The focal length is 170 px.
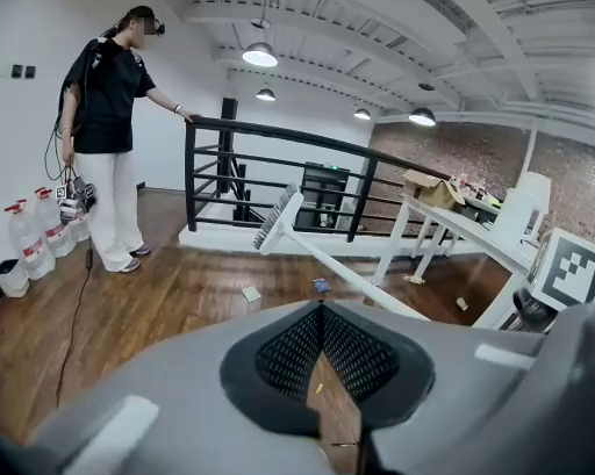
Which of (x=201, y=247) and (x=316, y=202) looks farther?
(x=316, y=202)

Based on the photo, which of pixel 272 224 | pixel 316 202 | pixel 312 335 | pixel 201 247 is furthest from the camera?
pixel 316 202

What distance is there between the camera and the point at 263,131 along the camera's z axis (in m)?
1.07

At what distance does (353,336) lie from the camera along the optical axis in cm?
8.3

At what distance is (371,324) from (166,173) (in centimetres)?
385.9

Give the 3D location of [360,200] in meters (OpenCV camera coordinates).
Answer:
(0.558, -0.325, 1.460)

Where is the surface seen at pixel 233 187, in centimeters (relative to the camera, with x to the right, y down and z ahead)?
(-114.0, -85.4, 293.2)

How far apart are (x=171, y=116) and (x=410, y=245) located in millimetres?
4415

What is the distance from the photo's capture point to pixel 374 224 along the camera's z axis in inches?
196.59

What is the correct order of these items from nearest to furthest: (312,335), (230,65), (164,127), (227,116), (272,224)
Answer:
1. (312,335)
2. (272,224)
3. (227,116)
4. (164,127)
5. (230,65)

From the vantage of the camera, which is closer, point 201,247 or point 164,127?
point 201,247

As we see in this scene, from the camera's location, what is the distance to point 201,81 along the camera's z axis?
290.1cm

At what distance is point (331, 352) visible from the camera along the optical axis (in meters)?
0.10

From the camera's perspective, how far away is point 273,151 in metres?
5.24

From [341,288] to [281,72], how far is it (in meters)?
6.00

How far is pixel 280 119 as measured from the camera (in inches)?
198.14

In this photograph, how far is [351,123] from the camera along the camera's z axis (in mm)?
5446

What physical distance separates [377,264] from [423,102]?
17.209 feet

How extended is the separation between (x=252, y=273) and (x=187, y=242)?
639mm

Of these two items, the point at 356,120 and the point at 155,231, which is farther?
the point at 356,120

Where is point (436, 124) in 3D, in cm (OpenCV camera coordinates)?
(354.4, -285.5, 313.6)

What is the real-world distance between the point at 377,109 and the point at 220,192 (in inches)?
260.75

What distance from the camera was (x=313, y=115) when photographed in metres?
5.12
